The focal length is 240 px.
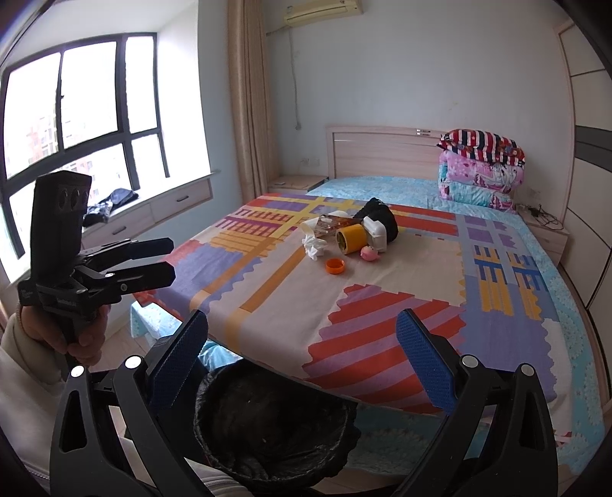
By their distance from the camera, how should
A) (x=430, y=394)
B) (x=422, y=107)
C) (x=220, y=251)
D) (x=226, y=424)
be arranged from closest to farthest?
(x=430, y=394) < (x=226, y=424) < (x=220, y=251) < (x=422, y=107)

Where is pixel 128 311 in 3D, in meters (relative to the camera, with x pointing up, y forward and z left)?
(-0.437, 1.273, 1.247)

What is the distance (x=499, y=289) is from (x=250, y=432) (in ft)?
1.680

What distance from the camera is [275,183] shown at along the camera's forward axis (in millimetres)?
2198

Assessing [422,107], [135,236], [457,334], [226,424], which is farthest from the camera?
[422,107]

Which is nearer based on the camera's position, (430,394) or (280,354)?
(430,394)

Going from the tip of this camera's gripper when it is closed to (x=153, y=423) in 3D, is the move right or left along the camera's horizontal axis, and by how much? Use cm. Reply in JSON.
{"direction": "left", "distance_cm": 4.3}

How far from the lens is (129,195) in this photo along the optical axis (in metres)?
1.315

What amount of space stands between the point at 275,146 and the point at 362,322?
237.6 centimetres

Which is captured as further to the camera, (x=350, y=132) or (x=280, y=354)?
(x=350, y=132)

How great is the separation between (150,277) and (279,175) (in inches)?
97.34

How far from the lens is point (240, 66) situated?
4.868 feet

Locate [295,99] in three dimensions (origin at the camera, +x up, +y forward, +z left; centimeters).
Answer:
(151.8, 203.1, 9.9)

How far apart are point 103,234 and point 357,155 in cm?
212.6

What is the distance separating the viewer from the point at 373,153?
76.64 inches

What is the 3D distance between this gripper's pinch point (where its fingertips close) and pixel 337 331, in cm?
16.6

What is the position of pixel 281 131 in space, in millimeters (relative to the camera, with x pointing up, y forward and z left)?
(1254, 2279, 250)

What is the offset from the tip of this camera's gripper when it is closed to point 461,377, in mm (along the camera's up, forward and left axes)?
(-8, -70, -53)

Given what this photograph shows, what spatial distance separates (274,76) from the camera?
78.13 inches

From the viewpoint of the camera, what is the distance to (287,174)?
8.185ft

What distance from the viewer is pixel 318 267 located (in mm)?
400

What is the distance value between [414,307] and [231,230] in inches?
17.55

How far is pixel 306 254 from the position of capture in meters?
0.438

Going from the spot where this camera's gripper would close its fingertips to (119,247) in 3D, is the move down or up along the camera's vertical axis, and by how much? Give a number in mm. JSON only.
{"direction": "up", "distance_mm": 38}

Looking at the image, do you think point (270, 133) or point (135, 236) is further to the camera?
point (270, 133)

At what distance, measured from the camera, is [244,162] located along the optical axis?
6.253 feet

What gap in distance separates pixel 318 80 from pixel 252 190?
1.268m
